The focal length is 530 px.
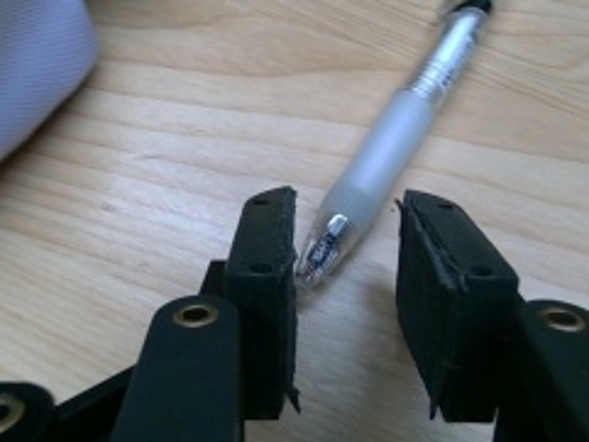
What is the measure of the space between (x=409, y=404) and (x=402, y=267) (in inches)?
1.13

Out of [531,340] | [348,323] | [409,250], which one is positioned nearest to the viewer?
[531,340]

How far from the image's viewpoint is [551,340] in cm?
6.3

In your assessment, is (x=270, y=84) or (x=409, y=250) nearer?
(x=409, y=250)

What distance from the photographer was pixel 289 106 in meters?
0.137

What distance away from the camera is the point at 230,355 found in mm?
61

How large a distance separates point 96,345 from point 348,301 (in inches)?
2.03

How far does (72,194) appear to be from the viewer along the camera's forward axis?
122 millimetres

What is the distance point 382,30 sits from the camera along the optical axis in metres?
0.151

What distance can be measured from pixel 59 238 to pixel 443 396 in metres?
0.086

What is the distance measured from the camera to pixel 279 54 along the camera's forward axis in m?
0.145

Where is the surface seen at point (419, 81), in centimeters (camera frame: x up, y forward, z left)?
(3.6, 13.5, -3.2)

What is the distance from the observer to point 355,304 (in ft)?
0.368

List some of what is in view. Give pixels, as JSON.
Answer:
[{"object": "clear pen", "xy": [424, 81]}]

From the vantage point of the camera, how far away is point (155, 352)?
0.062 m

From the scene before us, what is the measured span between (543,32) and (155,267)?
5.05 inches

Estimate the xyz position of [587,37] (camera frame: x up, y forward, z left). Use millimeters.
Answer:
(54, 153, -86)

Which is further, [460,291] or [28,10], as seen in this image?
[28,10]
